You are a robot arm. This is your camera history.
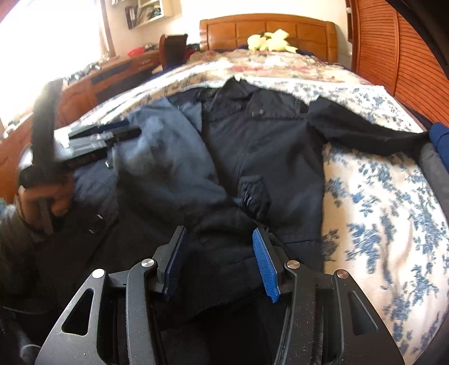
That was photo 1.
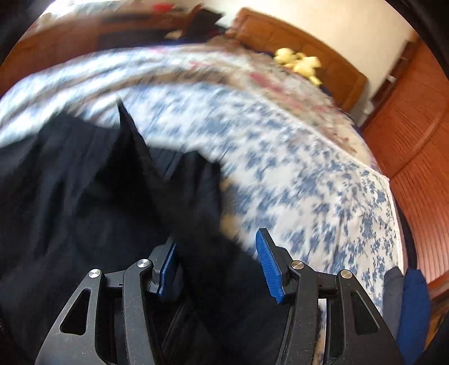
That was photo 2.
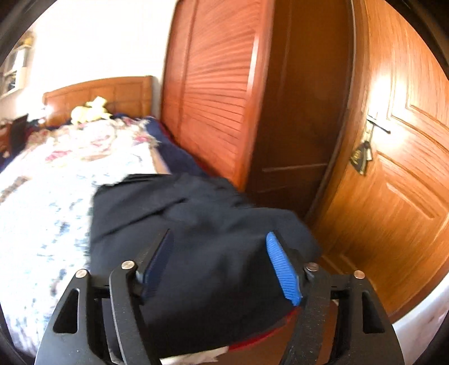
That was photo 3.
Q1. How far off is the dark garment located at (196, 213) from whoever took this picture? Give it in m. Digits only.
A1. 0.197

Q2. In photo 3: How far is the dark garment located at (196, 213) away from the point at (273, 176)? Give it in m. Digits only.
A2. 0.430

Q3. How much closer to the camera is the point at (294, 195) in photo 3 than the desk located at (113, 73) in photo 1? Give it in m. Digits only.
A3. 0.356

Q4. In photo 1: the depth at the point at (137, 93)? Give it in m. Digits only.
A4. 0.669

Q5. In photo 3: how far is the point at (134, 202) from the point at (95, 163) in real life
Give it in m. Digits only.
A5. 0.678

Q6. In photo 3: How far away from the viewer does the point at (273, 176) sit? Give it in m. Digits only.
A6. 0.567

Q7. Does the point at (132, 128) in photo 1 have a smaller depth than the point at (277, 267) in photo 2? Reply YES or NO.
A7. NO.

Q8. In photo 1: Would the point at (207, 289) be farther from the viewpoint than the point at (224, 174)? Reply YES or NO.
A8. NO.

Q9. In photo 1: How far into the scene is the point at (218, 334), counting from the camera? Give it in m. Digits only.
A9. 0.082

